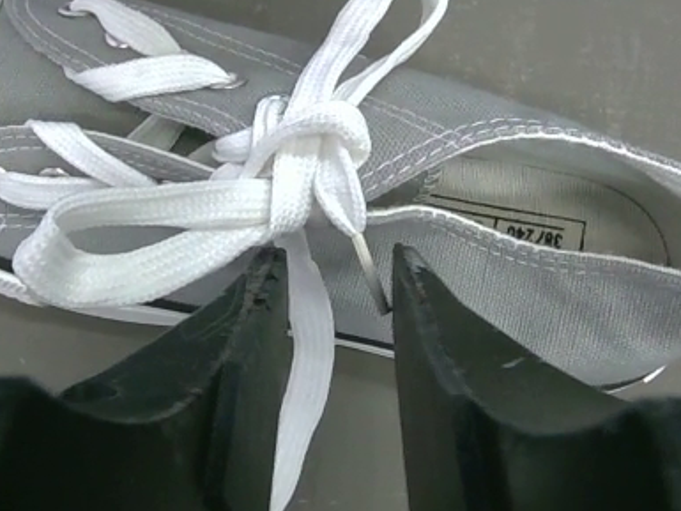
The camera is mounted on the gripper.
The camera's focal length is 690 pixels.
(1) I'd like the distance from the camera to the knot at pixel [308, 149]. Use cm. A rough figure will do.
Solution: About 14 cm.
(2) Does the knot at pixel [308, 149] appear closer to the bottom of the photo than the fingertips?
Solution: No.
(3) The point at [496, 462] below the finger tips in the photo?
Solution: Yes.
